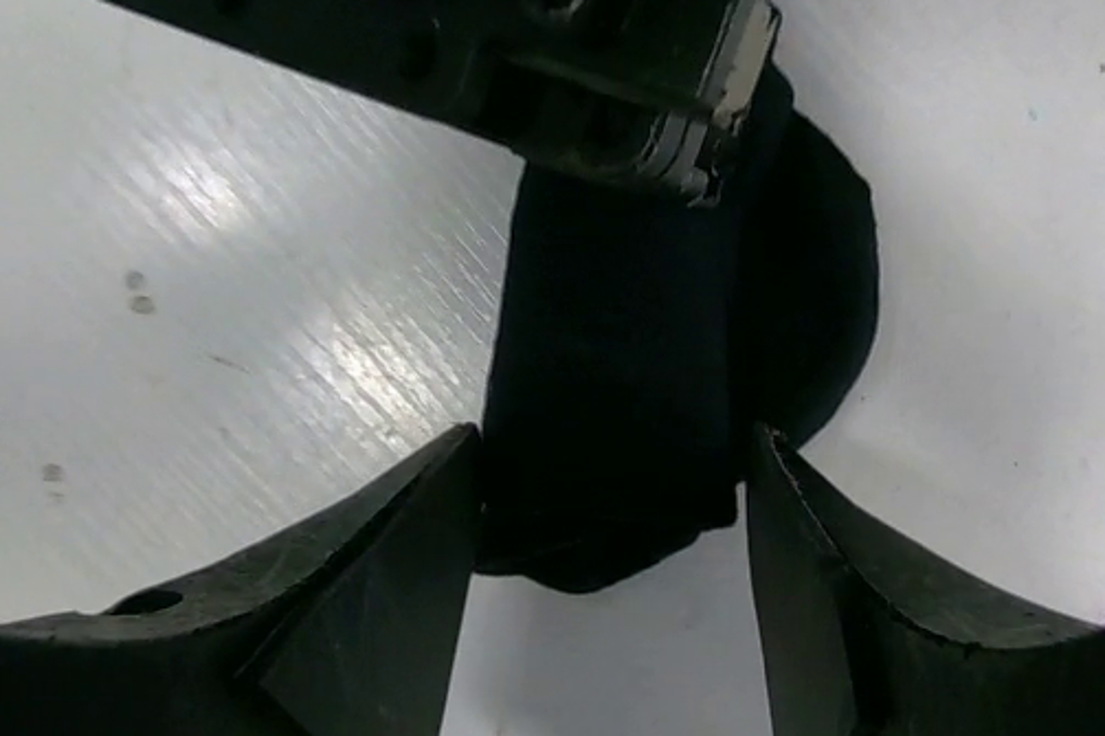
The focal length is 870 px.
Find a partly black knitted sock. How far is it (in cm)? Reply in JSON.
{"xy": [664, 326], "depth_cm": 15.0}
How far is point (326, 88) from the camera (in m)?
0.173
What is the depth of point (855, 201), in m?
0.167
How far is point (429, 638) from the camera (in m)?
0.113
